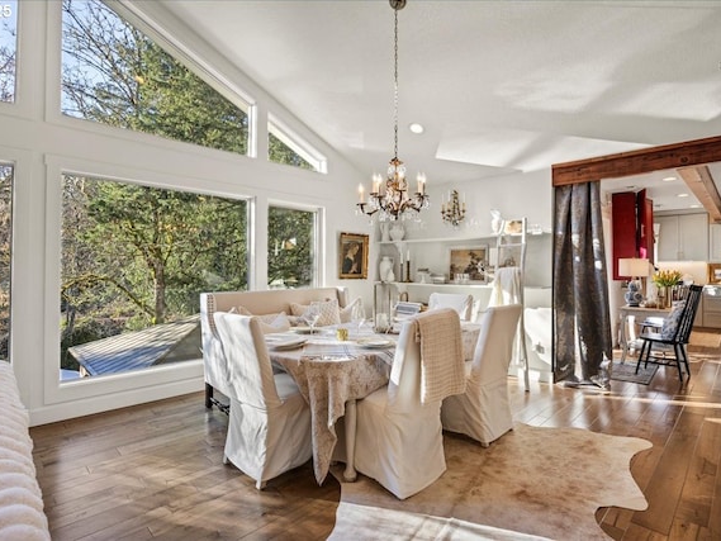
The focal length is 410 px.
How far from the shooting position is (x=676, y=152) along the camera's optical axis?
12.8ft

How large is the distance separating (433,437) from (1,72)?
428 cm

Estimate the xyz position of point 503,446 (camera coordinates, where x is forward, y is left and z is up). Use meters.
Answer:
(2.96, -1.04, -1.28)

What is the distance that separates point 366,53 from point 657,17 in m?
2.18

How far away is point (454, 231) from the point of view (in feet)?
18.8

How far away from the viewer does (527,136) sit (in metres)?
4.25

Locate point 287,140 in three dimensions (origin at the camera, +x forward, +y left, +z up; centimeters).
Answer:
(522, 95, 168)

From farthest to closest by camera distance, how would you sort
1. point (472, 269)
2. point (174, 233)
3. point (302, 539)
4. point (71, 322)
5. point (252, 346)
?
point (472, 269) > point (174, 233) > point (71, 322) > point (252, 346) > point (302, 539)

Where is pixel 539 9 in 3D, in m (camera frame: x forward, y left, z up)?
(2.86, -1.25, 1.83)

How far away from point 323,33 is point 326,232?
2.54m

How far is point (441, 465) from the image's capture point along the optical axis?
8.36 ft

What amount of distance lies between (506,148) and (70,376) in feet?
16.1

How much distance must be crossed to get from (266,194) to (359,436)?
3.28 m

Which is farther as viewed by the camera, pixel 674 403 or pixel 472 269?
pixel 472 269

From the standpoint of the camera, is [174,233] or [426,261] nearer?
[174,233]

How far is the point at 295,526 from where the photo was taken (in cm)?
205

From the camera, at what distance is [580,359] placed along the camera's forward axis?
4.52 metres

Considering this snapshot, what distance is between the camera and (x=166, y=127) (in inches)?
164

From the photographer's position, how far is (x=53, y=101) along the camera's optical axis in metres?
3.42

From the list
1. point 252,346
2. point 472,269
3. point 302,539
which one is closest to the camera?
point 302,539

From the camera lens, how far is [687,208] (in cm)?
810

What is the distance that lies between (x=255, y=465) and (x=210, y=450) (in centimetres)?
65
